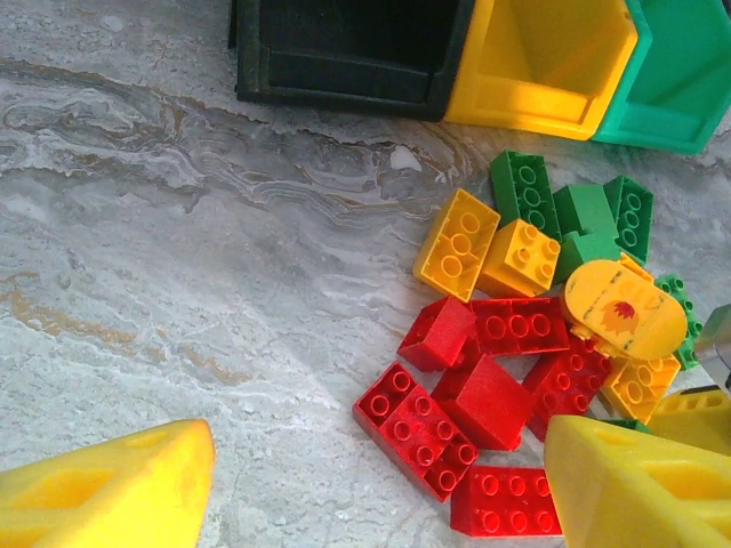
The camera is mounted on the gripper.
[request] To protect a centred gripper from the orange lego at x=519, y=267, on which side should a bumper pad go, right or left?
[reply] Right.
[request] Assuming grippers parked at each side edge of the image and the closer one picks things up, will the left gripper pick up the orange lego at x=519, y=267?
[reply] No.
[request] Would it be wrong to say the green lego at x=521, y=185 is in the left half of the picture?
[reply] Yes.
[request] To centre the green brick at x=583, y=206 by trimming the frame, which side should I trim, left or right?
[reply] Left.
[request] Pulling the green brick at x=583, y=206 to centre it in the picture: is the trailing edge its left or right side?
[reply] Right.
